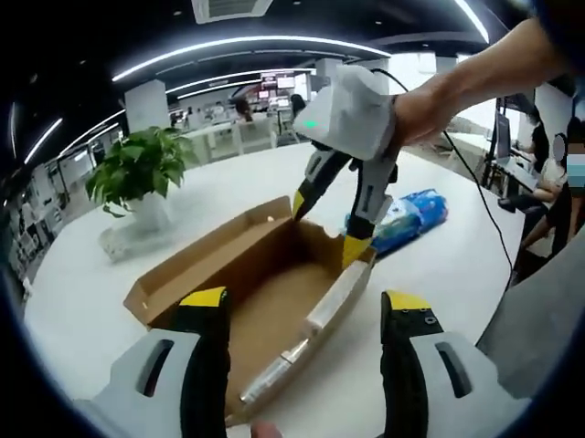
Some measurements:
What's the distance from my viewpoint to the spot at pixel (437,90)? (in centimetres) 12.3 centimetres
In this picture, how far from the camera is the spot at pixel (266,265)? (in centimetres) 30.6 centimetres
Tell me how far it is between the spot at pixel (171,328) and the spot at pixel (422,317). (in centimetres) 11.6 centimetres
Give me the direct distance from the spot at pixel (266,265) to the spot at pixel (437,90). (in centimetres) 33.1 centimetres
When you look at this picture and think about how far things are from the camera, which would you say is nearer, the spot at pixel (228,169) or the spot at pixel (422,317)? the spot at pixel (422,317)
